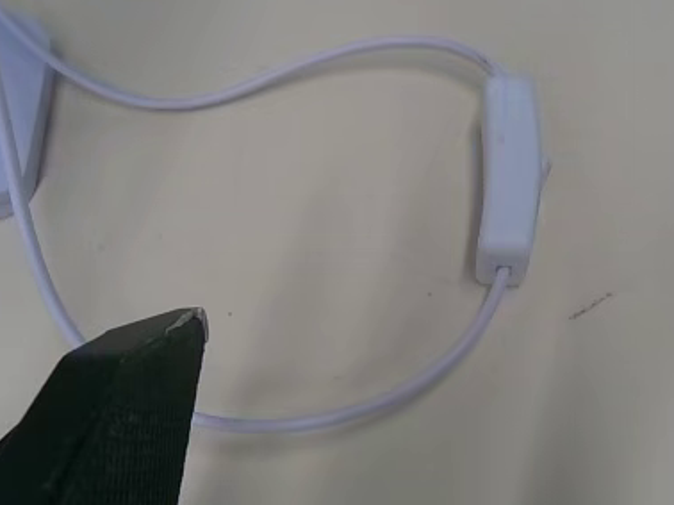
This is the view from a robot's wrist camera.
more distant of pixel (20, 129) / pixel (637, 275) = pixel (20, 129)
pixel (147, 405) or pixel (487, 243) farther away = pixel (487, 243)
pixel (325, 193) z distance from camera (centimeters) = 21.9
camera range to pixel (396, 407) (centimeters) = 18.7
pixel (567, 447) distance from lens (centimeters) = 17.6
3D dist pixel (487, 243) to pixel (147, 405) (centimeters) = 11.6
